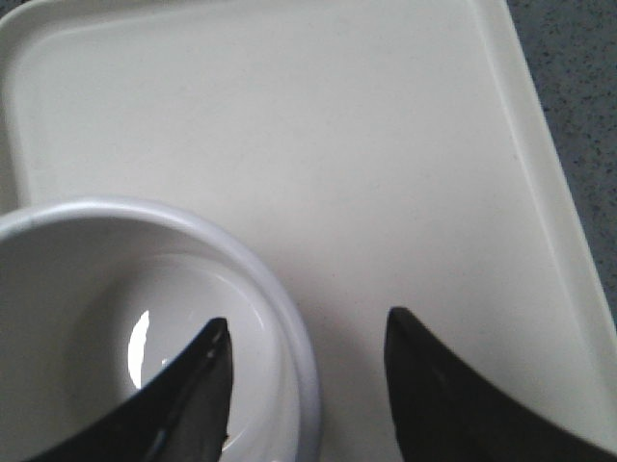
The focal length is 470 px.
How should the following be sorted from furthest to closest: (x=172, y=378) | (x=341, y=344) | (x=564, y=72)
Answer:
(x=564, y=72), (x=341, y=344), (x=172, y=378)

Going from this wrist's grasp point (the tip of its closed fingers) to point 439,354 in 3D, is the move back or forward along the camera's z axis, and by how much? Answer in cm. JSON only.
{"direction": "back", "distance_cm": 2.6}

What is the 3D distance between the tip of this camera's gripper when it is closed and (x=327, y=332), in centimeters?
7.4

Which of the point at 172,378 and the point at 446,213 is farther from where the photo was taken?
the point at 446,213

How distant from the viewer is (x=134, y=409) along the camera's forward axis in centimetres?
7.5

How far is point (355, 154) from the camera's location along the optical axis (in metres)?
0.20

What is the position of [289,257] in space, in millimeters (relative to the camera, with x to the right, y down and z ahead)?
(-6, 15, 192)

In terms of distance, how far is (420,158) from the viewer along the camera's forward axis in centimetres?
20.4

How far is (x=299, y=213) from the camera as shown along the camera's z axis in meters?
0.20

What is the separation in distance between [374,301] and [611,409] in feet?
0.34

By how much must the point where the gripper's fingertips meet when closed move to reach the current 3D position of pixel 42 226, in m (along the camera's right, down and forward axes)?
(-0.070, -0.030, 0.005)

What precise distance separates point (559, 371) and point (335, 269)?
10.0 centimetres

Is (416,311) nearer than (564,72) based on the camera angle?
Yes

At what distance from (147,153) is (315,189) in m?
0.07

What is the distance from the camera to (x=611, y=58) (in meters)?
0.22

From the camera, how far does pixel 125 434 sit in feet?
0.22

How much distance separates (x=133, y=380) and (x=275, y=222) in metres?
0.08

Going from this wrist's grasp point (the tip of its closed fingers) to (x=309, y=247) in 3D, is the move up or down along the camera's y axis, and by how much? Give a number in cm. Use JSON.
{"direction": "up", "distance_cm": 2.0}

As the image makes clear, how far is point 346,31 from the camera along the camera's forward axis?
211 millimetres

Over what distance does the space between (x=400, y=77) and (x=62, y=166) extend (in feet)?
0.48

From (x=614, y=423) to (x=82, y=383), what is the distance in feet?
0.68

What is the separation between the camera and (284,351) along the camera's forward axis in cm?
18.6

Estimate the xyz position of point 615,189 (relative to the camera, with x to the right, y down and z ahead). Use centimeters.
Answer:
(13.6, -1.4, 21.1)

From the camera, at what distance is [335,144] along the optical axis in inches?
7.95

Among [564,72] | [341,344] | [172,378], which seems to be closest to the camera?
[172,378]

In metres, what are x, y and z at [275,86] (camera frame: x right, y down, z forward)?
(-0.013, -0.057, 0.204)

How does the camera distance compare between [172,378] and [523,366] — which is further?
[523,366]
